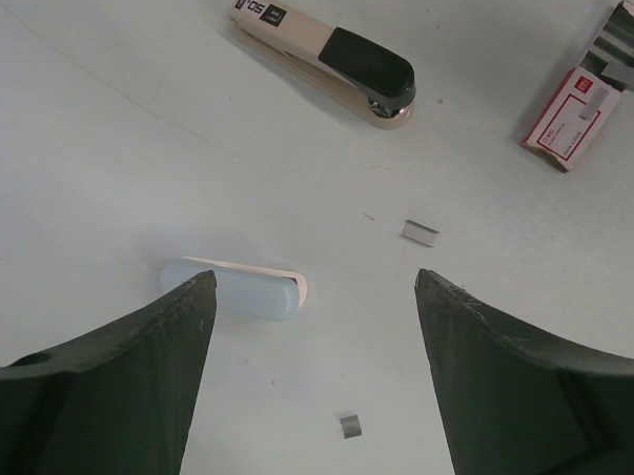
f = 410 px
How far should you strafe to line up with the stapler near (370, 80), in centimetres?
right: 3.5
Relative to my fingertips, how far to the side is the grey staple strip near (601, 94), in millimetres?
right: 207
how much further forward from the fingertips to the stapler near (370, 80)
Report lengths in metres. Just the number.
0.156
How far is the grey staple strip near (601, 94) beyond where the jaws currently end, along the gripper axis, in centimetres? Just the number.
17.9
